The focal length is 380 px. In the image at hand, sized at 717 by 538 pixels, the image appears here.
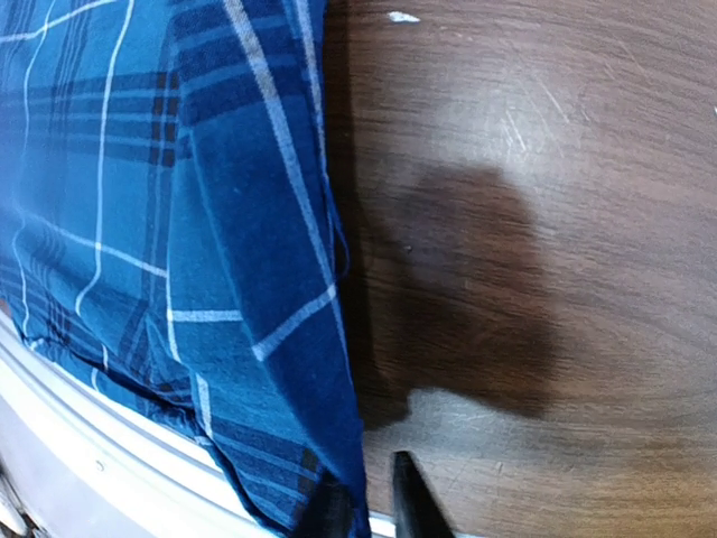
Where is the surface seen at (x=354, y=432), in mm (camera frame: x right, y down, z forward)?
(-3, 45, 97)

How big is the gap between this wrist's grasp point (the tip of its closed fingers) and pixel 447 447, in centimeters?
3.9

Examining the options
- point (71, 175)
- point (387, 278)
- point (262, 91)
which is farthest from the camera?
point (71, 175)

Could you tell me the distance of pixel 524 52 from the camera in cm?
8.9

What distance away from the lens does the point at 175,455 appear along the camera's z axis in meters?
0.168

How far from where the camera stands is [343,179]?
0.369 ft

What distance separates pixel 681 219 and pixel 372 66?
0.102 meters

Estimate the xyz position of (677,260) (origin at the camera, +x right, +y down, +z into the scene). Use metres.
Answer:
(0.092, -0.002, 0.085)

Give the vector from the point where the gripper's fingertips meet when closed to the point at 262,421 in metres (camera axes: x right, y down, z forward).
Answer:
(-0.033, -0.006, 0.017)

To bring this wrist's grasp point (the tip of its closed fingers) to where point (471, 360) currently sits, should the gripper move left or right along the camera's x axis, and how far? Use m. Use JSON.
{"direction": "right", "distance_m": 0.031}

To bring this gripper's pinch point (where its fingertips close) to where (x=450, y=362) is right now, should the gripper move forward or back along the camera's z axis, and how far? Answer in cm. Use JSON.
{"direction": "forward", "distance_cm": 2.1}

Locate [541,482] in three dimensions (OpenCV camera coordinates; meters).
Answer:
(0.063, 0.077, 0.110)

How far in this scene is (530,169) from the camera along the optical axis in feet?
0.312

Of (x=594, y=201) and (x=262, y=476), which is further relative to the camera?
(x=262, y=476)

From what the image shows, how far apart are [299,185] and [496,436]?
0.326ft

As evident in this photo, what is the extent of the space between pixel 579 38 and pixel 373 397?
13.0 centimetres

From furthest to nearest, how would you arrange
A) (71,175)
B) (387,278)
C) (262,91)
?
(71,175) → (387,278) → (262,91)

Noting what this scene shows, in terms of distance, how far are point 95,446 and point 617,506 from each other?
307 millimetres

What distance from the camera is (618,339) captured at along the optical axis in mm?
95

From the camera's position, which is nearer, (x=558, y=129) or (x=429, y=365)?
(x=558, y=129)

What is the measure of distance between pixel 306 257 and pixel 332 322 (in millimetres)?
18

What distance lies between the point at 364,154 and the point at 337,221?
0.022m

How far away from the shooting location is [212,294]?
0.102m

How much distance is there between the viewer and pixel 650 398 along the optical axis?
0.094m

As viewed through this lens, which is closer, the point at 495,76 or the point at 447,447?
the point at 495,76

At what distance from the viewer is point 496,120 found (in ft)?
0.313

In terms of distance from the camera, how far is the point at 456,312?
0.359ft
